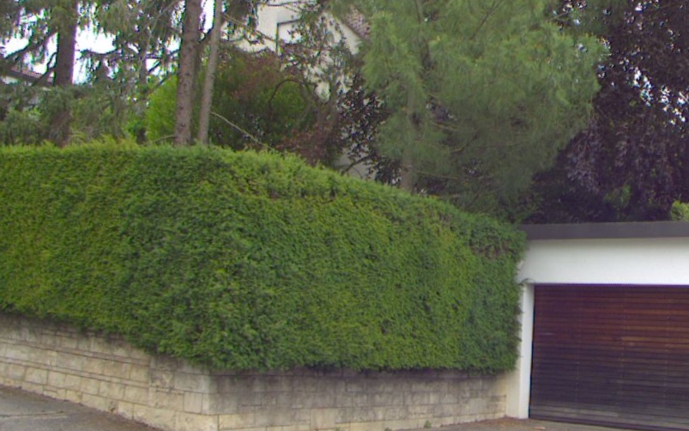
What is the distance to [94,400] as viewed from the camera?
894cm

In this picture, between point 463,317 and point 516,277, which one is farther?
point 516,277

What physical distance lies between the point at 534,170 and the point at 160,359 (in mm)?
5880

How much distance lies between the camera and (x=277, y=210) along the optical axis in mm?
7898

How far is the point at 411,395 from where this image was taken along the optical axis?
10.1 meters

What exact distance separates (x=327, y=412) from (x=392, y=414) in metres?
1.10

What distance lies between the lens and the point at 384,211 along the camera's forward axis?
361 inches

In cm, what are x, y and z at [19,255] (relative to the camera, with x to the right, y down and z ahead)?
(-316, 42, 923)

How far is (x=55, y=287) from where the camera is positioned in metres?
8.95

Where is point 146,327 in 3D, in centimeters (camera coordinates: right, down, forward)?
(-176, 100, 812)

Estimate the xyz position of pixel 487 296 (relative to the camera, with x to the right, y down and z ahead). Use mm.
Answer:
(1838, 991, 10793)

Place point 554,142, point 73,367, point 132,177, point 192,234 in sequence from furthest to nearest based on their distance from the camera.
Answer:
point 554,142 → point 73,367 → point 132,177 → point 192,234

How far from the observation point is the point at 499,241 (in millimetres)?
11285

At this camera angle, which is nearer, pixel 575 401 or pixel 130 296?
pixel 130 296

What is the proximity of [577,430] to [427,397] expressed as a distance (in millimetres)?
2181

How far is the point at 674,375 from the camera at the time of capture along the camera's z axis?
34.9 feet

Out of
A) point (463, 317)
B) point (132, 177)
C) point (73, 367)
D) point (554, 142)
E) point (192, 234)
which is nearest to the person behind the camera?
point (192, 234)

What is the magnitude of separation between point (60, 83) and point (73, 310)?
7104 mm

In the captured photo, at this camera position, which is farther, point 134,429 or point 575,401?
point 575,401

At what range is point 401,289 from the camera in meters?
9.34

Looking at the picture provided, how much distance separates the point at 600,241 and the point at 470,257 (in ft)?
7.20

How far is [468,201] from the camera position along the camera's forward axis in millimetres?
12627

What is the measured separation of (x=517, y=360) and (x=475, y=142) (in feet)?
9.81
